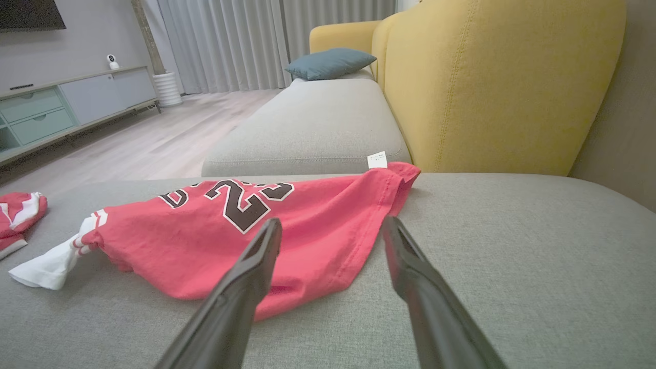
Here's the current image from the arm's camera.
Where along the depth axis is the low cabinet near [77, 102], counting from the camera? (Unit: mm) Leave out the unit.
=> 1902
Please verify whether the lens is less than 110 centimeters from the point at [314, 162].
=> Yes
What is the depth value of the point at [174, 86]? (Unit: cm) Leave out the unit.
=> 302.7
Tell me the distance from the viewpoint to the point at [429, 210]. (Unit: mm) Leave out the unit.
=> 327
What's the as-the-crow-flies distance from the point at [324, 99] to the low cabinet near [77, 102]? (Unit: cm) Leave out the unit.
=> 219.2
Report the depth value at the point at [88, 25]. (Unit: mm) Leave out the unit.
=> 2279
